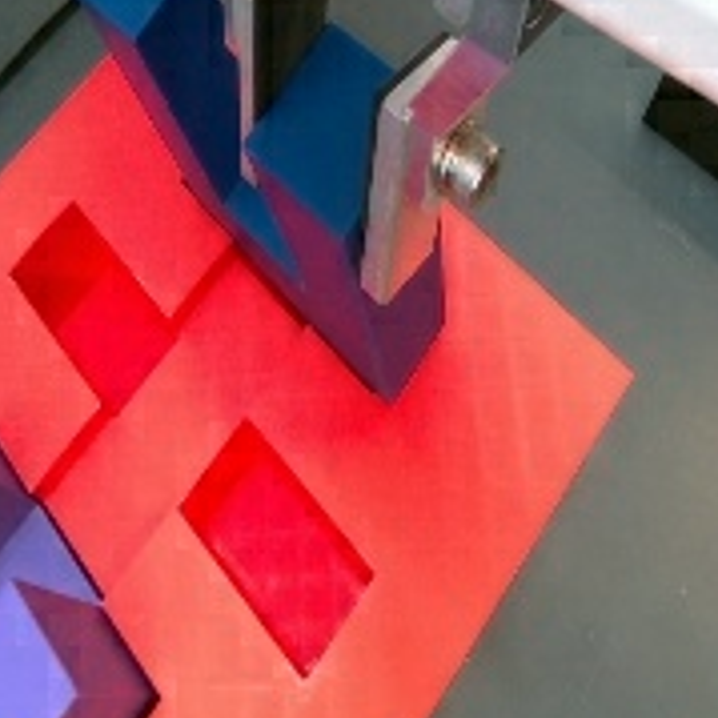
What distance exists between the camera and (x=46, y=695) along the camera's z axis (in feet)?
0.476

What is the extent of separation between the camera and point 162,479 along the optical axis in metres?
0.225

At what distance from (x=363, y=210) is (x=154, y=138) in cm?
15.4

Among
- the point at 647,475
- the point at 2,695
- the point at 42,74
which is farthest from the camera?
the point at 42,74

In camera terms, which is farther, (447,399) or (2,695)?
(447,399)

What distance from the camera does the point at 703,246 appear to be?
300 millimetres

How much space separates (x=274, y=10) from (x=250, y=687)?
150 millimetres

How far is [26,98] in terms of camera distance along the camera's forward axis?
32.7cm

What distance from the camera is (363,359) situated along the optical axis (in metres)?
0.199

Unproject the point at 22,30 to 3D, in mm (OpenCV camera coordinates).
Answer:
(-188, -138, 327)

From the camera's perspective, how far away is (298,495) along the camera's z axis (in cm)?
25.2

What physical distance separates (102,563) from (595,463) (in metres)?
0.198

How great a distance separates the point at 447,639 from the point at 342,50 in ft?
0.445

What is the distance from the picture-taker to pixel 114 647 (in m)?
0.192

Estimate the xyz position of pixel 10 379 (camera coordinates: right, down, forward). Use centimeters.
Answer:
(-13.2, 0.6, 22.5)

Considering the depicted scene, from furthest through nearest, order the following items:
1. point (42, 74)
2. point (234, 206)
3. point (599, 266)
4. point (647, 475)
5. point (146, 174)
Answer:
point (42, 74) → point (599, 266) → point (647, 475) → point (146, 174) → point (234, 206)

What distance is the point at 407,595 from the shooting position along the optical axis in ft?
0.674

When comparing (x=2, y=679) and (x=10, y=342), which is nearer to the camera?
(x=2, y=679)

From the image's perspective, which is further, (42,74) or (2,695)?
(42,74)

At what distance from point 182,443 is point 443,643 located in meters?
0.104

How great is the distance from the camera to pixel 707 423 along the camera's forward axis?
0.277 meters

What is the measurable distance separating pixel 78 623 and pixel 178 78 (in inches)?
4.84

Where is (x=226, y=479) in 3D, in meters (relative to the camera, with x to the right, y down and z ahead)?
(-0.052, 0.036, 0.245)
